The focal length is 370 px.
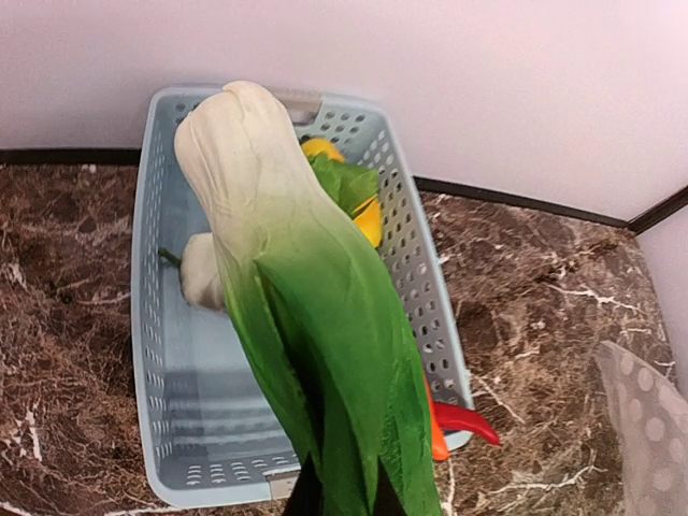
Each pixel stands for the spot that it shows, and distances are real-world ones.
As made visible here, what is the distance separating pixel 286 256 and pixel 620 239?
2.448ft

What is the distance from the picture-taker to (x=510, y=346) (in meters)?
0.368

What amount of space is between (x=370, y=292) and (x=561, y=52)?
350 millimetres

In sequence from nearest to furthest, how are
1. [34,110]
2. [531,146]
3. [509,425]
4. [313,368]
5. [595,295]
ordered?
[313,368] < [34,110] < [509,425] < [531,146] < [595,295]

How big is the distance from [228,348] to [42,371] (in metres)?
0.156

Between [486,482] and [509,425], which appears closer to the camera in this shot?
[486,482]

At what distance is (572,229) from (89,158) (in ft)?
2.179

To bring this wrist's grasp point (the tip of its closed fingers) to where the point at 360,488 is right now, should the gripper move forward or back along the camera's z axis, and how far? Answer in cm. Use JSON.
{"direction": "back", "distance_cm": 2.5}

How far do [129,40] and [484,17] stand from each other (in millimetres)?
292

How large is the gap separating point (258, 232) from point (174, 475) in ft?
0.522

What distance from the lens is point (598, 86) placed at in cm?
31.5

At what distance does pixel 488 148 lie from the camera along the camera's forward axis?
16.03 inches

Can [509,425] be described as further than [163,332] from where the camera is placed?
Yes

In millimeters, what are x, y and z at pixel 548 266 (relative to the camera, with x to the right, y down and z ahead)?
(293, 9, 448)

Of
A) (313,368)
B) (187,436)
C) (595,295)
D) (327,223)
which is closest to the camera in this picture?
(313,368)

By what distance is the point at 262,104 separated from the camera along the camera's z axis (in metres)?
0.156

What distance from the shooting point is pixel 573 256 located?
481 millimetres

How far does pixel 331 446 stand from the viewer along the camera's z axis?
7.4cm

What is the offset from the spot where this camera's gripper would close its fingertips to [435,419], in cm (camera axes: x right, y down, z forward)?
(6.2, 4.8, 12.3)

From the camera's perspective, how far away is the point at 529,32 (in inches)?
10.23

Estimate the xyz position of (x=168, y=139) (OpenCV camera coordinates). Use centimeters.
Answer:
(-14.2, -10.2, 28.1)

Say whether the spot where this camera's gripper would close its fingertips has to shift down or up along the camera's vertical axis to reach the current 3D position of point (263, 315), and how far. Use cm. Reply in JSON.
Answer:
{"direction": "up", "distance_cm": 4.0}

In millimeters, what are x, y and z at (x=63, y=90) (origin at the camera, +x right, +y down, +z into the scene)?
(-243, -151, 245)

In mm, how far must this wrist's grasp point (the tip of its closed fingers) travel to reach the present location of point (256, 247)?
64

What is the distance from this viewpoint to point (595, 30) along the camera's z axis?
9.76 inches

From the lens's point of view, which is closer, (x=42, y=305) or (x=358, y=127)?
(x=42, y=305)

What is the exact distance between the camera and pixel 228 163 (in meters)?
0.141
